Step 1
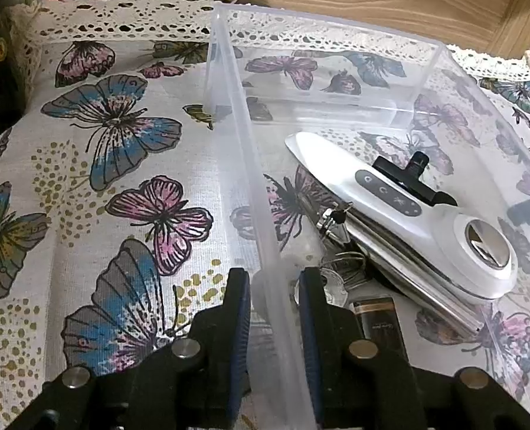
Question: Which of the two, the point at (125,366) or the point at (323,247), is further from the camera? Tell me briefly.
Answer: The point at (323,247), it's more distant.

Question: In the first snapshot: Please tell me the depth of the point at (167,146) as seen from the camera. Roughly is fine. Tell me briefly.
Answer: I'd say 20 centimeters.

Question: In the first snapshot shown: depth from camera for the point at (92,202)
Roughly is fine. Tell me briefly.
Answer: Estimated at 17 centimeters.

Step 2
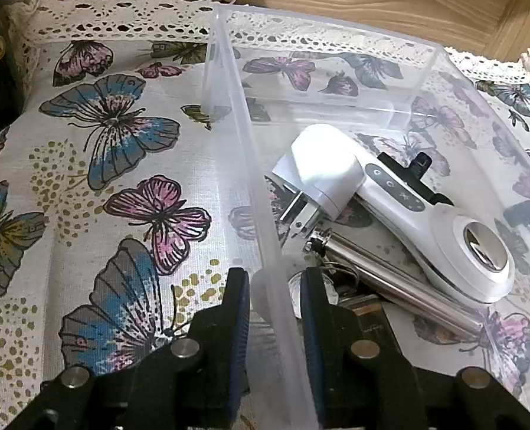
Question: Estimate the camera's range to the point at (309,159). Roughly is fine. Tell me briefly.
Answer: 17 centimeters or so.

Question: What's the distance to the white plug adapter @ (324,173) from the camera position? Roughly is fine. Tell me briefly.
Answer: 16 centimeters or so.

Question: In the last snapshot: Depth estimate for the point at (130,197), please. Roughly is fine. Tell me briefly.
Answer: 18 centimeters from the camera.

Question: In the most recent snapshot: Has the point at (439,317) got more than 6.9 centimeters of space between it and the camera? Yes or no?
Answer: Yes

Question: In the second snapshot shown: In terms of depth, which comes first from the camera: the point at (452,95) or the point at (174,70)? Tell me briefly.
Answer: The closer one is the point at (452,95).

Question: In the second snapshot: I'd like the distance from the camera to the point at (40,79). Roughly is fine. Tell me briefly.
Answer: I'd estimate 22 centimeters.

